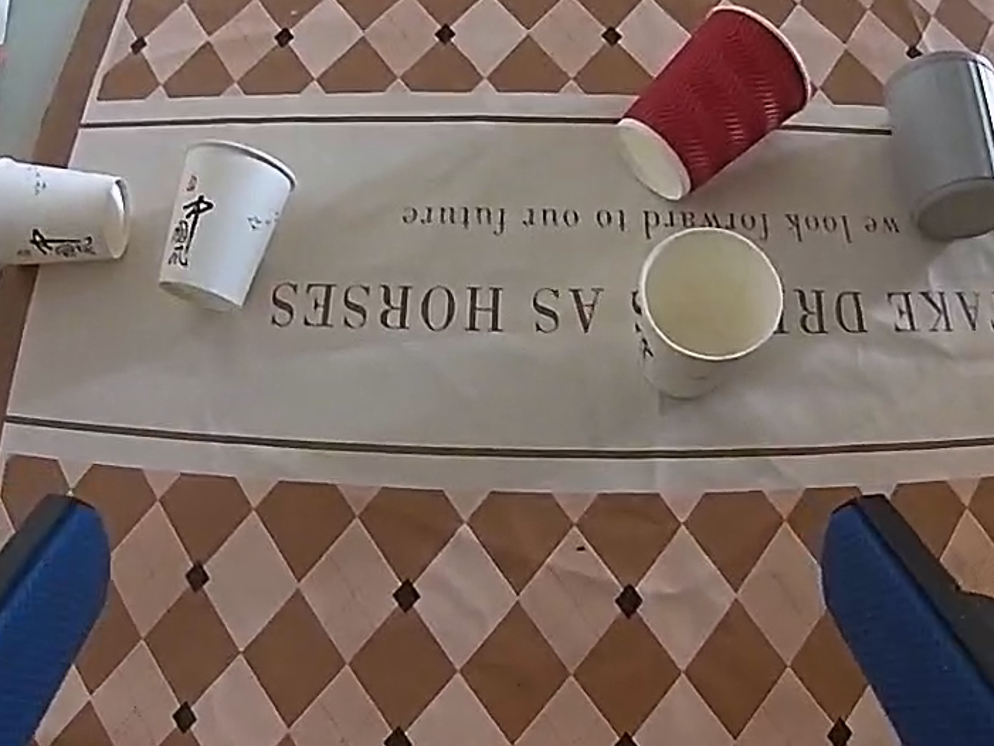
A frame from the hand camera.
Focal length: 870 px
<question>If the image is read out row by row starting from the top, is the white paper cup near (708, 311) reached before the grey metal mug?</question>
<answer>no</answer>
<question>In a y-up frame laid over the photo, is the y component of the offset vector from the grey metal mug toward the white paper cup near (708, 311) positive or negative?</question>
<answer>negative</answer>
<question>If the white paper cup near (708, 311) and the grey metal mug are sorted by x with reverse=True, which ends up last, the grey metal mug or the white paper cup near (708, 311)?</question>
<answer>the white paper cup</answer>
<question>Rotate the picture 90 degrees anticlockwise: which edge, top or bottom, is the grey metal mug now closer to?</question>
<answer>top</answer>
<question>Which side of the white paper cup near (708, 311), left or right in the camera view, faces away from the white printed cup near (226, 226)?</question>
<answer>right</answer>
